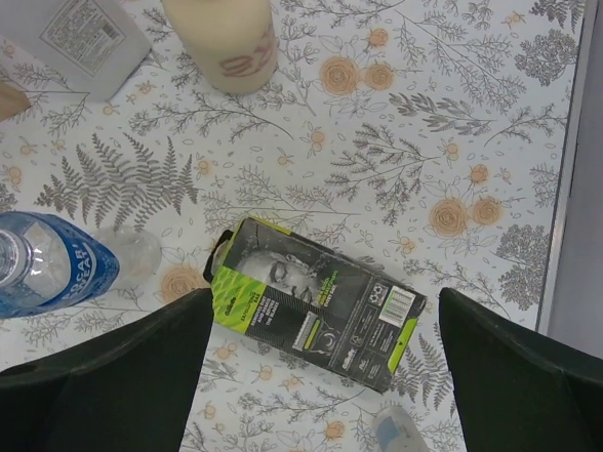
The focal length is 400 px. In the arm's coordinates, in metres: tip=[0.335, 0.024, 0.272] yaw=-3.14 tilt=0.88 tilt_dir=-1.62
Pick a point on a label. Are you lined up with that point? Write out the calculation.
Label: at (80, 31)
Spot straight below the gripper: (315, 268)
Offset right in the image: about -0.180 m
Offset up in the image: about 0.183 m
Image right, in the arm's axes = (cos(yaw), sin(yaw)) = (cos(-3.14), sin(-3.14)) = (-1.000, -0.002)
Image up, in the arm's axes = (-sin(yaw), cos(yaw)) = (0.002, -1.000)
Move = offset right * image right + offset up * image up = -0.180 * (-1.000, -0.002) + 0.183 * (0.002, -1.000) = (0.180, -0.183) m
New position = tip + move = (0.335, 0.024) + (0.180, -0.183) = (0.515, -0.159) m
Distance to move = sqrt(0.180^2 + (-0.183)^2) = 0.257 m
Lined up (within 0.02 m)? 0.257 >= 0.02, so no
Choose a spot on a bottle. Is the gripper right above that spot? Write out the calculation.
Bottle: at (227, 36)
Spot straight below the gripper: (315, 268)
Offset right in the image: about -0.065 m
Offset up in the image: about 0.172 m
Image right, in the arm's axes = (cos(yaw), sin(yaw)) = (cos(-3.14), sin(-3.14)) = (-1.000, -0.002)
Image up, in the arm's axes = (-sin(yaw), cos(yaw)) = (0.002, -1.000)
Move = offset right * image right + offset up * image up = -0.065 * (-1.000, -0.002) + 0.172 * (0.002, -1.000) = (0.065, -0.172) m
New position = tip + move = (0.335, 0.024) + (0.065, -0.172) = (0.400, -0.148) m
Distance to move = sqrt(0.065^2 + (-0.172)^2) = 0.184 m
Lined up (within 0.02 m)? 0.184 >= 0.02, so no
